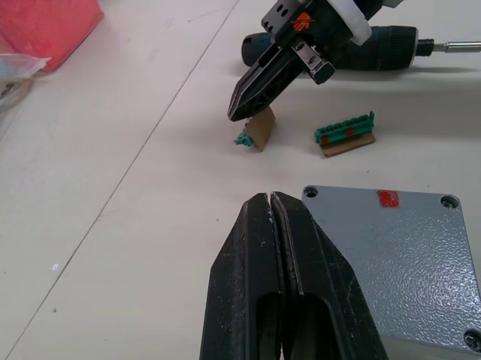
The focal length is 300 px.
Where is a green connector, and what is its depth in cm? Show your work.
Position in the image: (329, 134)
Edges: (316, 139), (373, 121)
Size in the image = √((373 − 316)² + (139 − 121)²) = 60 px
Actual size ≈ 4.8 cm
Distance from the camera = focal length × actual size / size in the image = 300 × 4.8 / 60 = 24.0 cm
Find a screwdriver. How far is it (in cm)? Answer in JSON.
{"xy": [391, 49], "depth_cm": 26.8}
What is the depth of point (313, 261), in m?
0.06
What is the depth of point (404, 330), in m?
0.11
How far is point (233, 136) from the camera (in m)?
0.28
